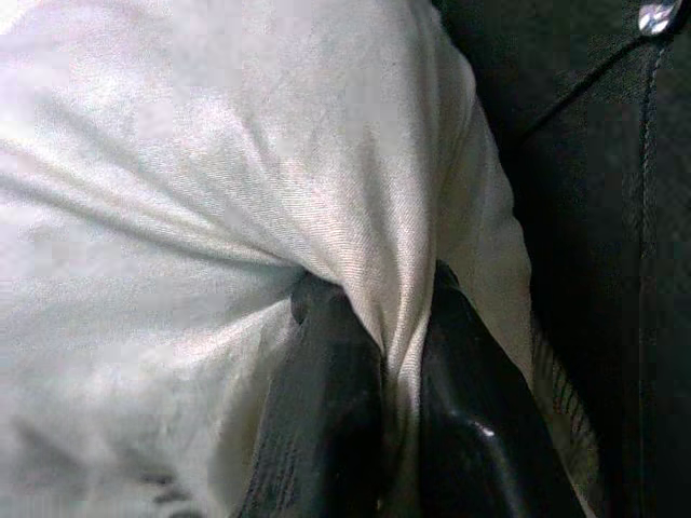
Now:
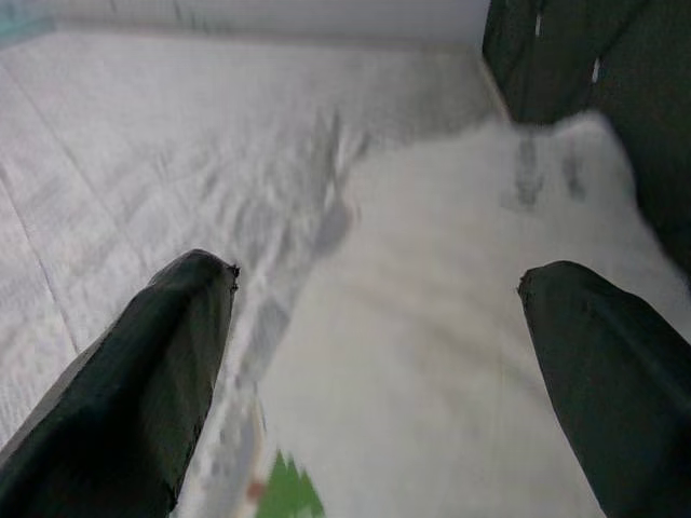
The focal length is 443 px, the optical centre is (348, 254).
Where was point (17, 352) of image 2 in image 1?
out of view
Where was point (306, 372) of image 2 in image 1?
out of view
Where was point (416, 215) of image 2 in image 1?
out of view
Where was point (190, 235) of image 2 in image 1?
out of view
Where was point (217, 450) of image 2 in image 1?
out of view
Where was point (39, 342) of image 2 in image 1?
out of view
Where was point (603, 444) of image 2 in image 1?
on the gripper
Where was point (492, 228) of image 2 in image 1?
out of view
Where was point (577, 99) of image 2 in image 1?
out of view
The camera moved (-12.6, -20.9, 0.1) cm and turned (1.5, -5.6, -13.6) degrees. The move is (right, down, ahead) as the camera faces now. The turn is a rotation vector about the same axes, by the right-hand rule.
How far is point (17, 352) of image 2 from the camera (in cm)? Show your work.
In image 1: out of view, so can't triangulate
Depth by eye ≈ 42.1 cm
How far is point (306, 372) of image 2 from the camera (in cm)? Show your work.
In image 1: out of view, so can't triangulate
Depth by eye ≈ 27.2 cm
